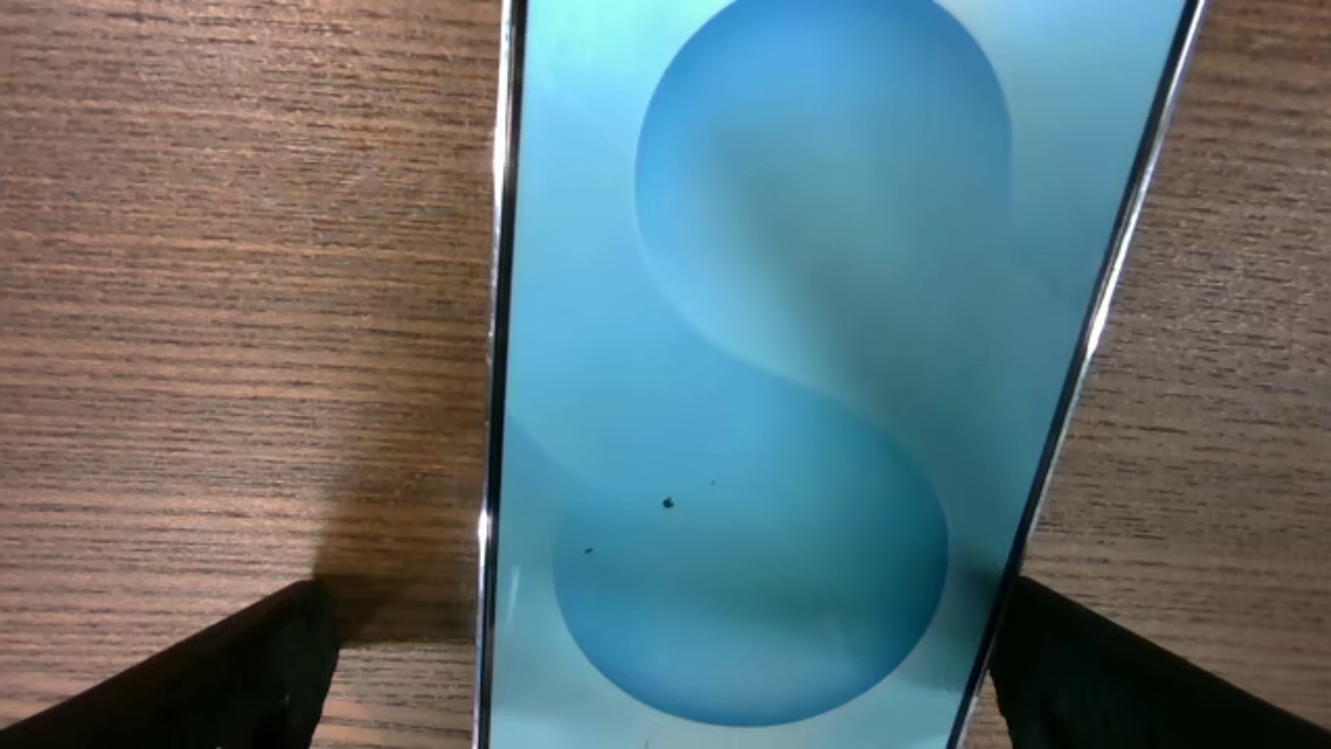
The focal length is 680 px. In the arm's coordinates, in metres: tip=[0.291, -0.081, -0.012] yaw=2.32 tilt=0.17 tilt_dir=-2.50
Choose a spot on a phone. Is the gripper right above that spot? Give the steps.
Phone: pixel (820, 190)
Where the gripper would land: (660, 614)
Error right in the image ≈ 0.017 m
Error up in the image ≈ 0.058 m
Image right, in the arm's axes = (cos(yaw), sin(yaw)) = (cos(2.32), sin(2.32)) = (-0.681, 0.732)
Image up, in the arm's axes = (-sin(yaw), cos(yaw)) = (-0.732, -0.681)
Move = error right × image right + error up × image up = 0.017 × (-0.681, 0.732) + 0.058 × (-0.732, -0.681) = (-0.054, -0.027) m
New position = tip + move = (0.291, -0.081) + (-0.054, -0.027) = (0.237, -0.108) m
Distance to move = √((-0.054)² + (-0.027)²) = 0.060 m
Lined up (within 0.02 m)? 0.060 ≥ 0.02, so no
